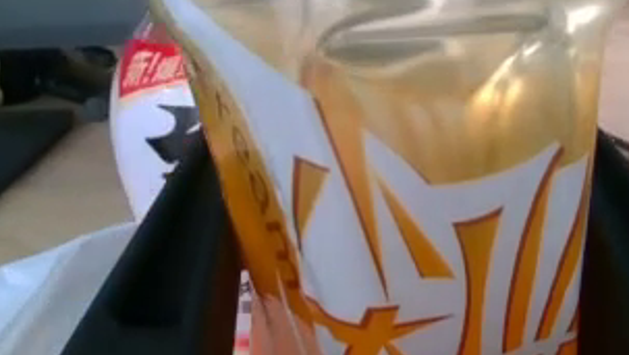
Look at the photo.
Input: What depth would a depth sensor at the camera report for the point at (x=3, y=320)?
Output: 9.5 inches
Input: How far into the scene is the point at (x=111, y=7), counting from the camera?
Output: 18.1 inches
Input: Let me know the depth of the point at (x=96, y=92).
Output: 25.8 inches
